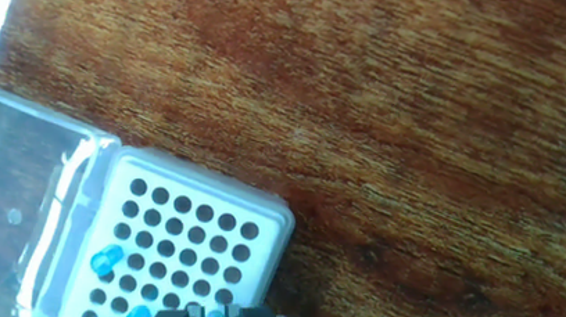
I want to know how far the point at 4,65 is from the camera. 14.9 in
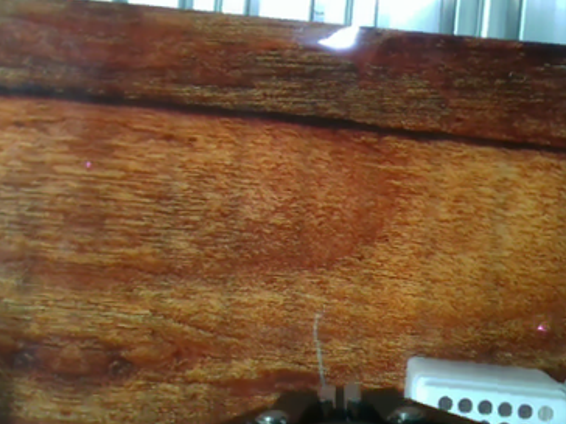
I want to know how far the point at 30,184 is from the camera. 17.5 in
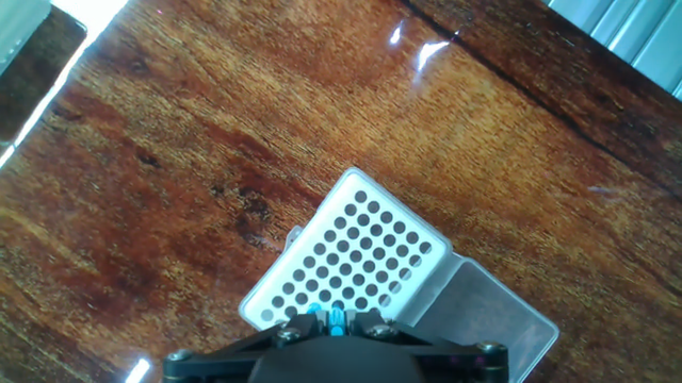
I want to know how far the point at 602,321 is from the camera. 14.2 in
